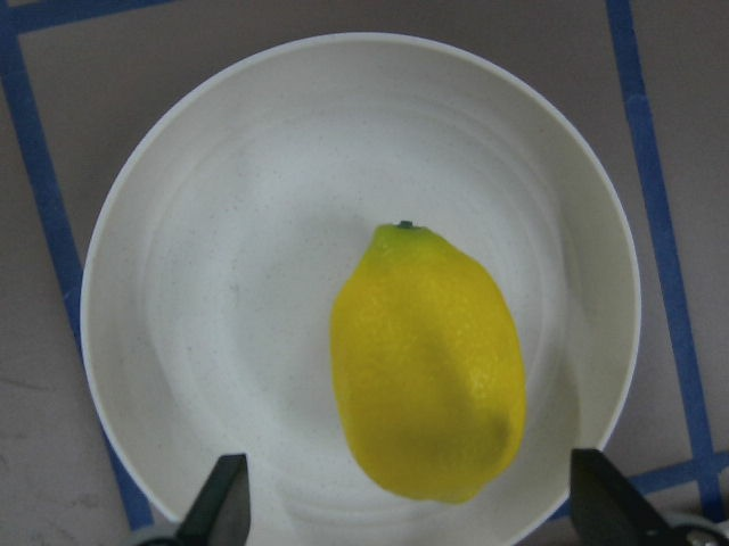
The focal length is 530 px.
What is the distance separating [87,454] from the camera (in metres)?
0.210

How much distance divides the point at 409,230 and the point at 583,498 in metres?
0.091

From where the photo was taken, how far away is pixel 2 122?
0.645ft

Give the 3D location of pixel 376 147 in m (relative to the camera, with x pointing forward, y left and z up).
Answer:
(0.202, -0.004, 0.048)

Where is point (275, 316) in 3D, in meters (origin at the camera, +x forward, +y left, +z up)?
(0.206, 0.036, -0.017)

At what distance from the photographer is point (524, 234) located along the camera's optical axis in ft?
0.683

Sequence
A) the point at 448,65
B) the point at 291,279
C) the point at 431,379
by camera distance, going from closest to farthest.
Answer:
1. the point at 431,379
2. the point at 448,65
3. the point at 291,279

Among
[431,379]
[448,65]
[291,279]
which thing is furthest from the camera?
[291,279]

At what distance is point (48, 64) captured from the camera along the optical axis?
19.6 centimetres

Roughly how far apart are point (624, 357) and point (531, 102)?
0.328 ft

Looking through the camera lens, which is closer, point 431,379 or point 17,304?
point 431,379

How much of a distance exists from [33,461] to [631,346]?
0.235 m

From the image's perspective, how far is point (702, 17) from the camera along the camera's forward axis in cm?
21.2

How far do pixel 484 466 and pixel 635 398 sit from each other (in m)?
0.106

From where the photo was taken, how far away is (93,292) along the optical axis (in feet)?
0.588

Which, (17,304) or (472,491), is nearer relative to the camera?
(472,491)

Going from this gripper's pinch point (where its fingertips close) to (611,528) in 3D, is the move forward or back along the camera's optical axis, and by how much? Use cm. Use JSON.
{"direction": "back", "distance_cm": 4.0}

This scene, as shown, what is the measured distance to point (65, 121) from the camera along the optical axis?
0.650 feet

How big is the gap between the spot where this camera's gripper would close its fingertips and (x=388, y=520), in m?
0.065

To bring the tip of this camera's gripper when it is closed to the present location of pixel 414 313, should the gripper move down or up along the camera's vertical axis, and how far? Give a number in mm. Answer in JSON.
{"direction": "up", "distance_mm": 46}

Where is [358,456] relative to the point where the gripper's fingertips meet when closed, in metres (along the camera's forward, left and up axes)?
(0.006, 0.014, 0.000)

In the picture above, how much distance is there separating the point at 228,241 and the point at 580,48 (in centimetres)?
15.8

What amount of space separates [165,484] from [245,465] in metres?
0.066

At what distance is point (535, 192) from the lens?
203 mm

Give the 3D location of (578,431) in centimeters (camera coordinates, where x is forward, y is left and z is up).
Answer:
(20.6, -8.2, -6.2)

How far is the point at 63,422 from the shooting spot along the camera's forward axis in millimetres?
208

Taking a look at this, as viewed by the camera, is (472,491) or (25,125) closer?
(472,491)
